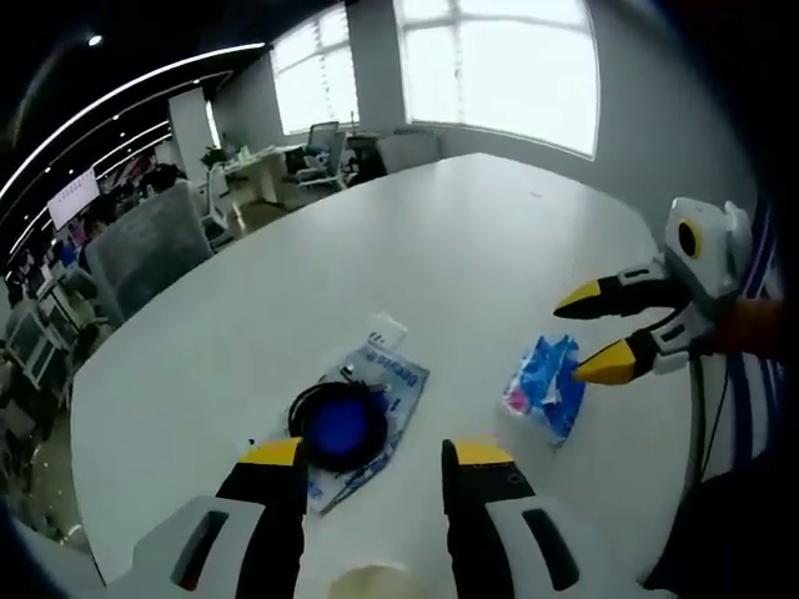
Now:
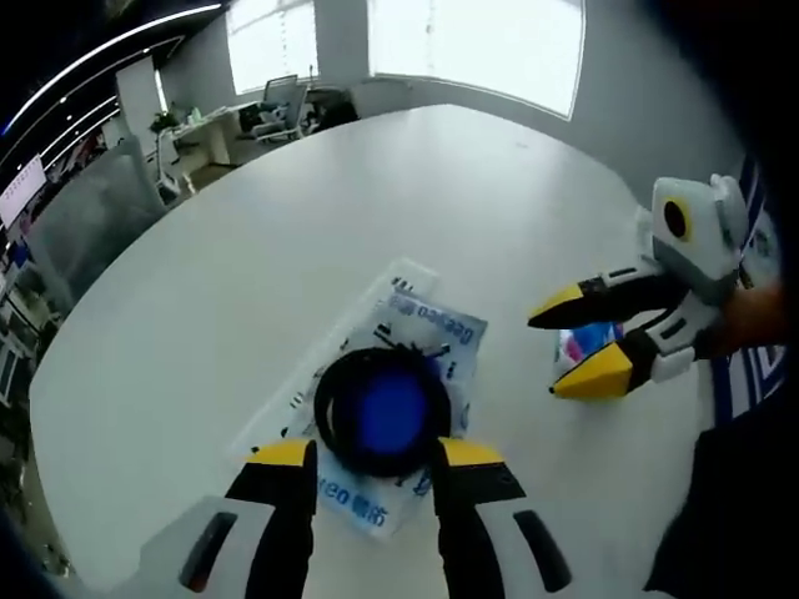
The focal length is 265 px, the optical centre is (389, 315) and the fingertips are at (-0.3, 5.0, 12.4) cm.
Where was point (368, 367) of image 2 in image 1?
[332, 393]
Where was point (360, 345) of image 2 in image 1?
[329, 379]
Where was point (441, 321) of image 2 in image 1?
[392, 367]
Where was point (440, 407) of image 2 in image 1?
[377, 427]
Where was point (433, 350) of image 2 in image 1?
[378, 388]
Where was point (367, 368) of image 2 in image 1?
[327, 396]
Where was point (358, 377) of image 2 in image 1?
[324, 399]
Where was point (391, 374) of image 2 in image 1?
[346, 400]
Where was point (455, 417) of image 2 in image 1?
[389, 439]
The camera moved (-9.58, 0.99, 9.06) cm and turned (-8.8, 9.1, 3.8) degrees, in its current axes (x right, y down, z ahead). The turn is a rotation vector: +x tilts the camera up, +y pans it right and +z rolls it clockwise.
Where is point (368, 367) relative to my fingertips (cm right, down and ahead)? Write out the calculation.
In image 1: (332, 393)
Lens distortion: small
Without the rotation = (332, 393) rotated by (8.8, -9.1, -3.8) degrees = (293, 358)
Shift in x = 293 − 368 = -75 px
Pixels from centre = 293 − 389 = -96 px
Depth = (focal length × move right − pixels from centre × move ahead) ÷ shift = (265 × (-9.58) − (-96) × 9.06) ÷ (-75) = (-2538.7 − (-869.76)) ÷ (-75) = -1668.94 ÷ (-75) = 22.3 cm
Right of the camera = (x − centre x) × depth ÷ focal length = (368 − 389) × 22.3 ÷ 265 = -1.8 cm
Down from the camera = (y − centre y) × depth ÷ focal length = (367 − 315) × 22.3 ÷ 265 = 4.4 cm
From the fingertips = (right, down, depth) − fingertips = (-1.8, 4.4, 22.3) − (-0.3, 5.0, 12.4) = (-1.5, -0.6, 9.9) cm
Would closing now pinch that exact spot? no
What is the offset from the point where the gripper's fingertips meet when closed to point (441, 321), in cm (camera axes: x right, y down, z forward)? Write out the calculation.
In image 1: (392, 367)
Lens distortion: small
Without the rotation = (392, 367) rotated by (8.8, -9.1, -3.8) degrees = (352, 327)
Shift in x = 352 − 441 = -89 px
Pixels from centre = 352 − 389 = -37 px
Depth = (focal length × move right − pixels from centre × move ahead) ÷ shift = (265 × (-9.58) − (-37) × 9.06) ÷ (-89) = (-2538.7 − (-335.22)) ÷ (-89) = -2203.48 ÷ (-89) = 24.8 cm
Right of the camera = (x − centre x) × depth ÷ focal length = (441 − 389) × 24.8 ÷ 265 = 4.9 cm
Down from the camera = (y − centre y) × depth ÷ focal length = (321 − 315) × 24.8 ÷ 265 = 0.6 cm
From the fingertips = (right, down, depth) − fingertips = (4.9, 0.6, 24.8) − (-0.3, 5.0, 12.4) = (5.2, -4.4, 12.4) cm
Would closing now pinch that exact spot? no
